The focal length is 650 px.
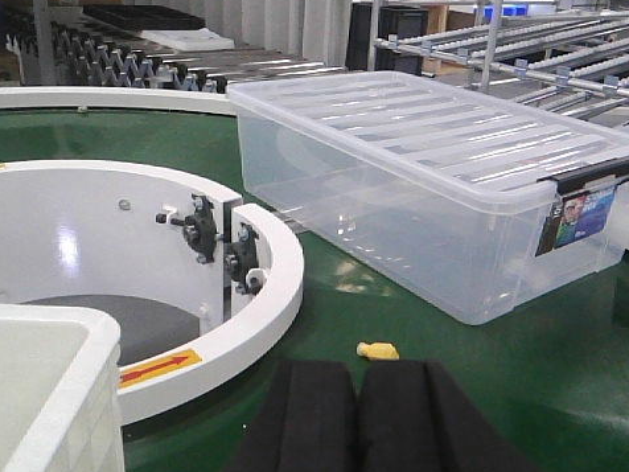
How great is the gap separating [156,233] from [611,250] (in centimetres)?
67.7

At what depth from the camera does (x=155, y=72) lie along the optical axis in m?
2.248

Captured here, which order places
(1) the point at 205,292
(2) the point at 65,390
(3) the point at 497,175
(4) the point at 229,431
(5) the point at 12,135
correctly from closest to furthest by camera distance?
(2) the point at 65,390 → (4) the point at 229,431 → (3) the point at 497,175 → (1) the point at 205,292 → (5) the point at 12,135

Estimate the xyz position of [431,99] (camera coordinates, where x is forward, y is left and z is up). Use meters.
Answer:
(1.048, -0.189, 0.222)

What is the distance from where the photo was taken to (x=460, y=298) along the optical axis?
0.734 metres

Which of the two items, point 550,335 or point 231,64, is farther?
point 231,64

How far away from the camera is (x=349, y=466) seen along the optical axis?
9.1 cm

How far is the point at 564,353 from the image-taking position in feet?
2.277

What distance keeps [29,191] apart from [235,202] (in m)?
0.329

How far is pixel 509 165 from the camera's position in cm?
74.4

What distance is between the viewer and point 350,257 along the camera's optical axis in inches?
35.29

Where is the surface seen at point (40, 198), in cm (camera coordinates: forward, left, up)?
(103.9, 42.2, 5.7)

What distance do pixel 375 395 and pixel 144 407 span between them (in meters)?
0.505

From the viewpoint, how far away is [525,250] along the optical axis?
2.372ft

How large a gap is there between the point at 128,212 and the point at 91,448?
0.801 metres

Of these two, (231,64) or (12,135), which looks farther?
(231,64)

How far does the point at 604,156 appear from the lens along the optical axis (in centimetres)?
77.9

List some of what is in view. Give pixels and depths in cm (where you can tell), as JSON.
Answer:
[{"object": "lidded clear bin", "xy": [423, 191]}, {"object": "hub ring", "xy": [254, 278]}, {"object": "yellow scrap", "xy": [379, 352]}, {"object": "box", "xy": [27, 321], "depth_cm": 31.8}, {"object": "belt", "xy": [568, 401], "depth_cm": 62.4}]
